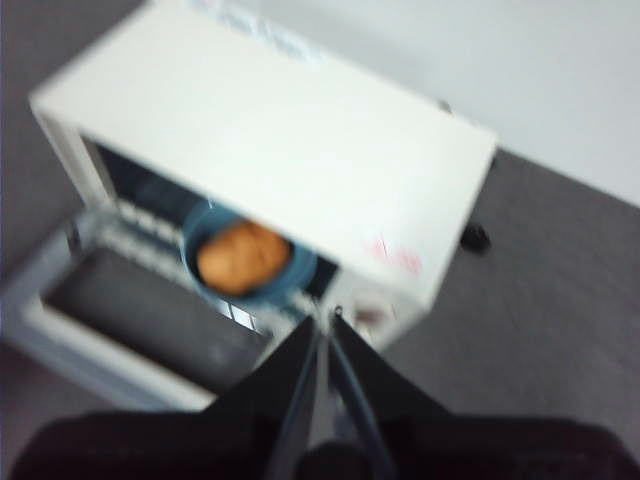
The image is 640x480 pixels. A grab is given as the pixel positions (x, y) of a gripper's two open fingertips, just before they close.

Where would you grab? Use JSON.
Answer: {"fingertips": [[102, 382], [131, 344]]}

